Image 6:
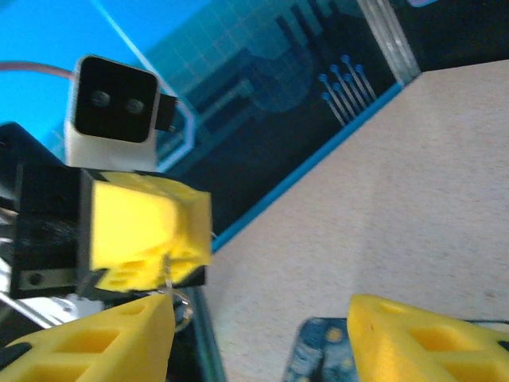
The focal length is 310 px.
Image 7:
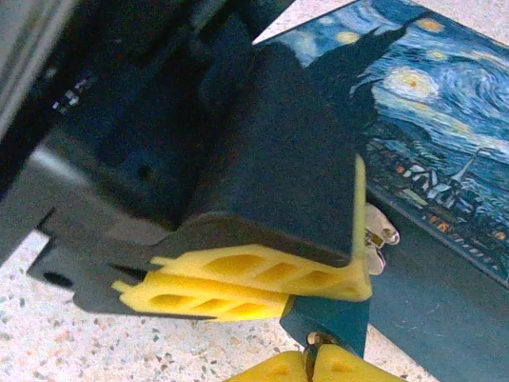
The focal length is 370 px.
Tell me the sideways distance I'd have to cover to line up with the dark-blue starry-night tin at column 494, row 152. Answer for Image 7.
Right: 6.5 centimetres
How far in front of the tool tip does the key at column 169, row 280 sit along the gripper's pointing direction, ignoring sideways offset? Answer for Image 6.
3.9 centimetres
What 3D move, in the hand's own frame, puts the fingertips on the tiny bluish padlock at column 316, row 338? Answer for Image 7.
Right: 0.1 centimetres, up: 0.1 centimetres, forward: 1.0 centimetres
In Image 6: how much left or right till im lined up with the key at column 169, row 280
Left: 4.0 centimetres
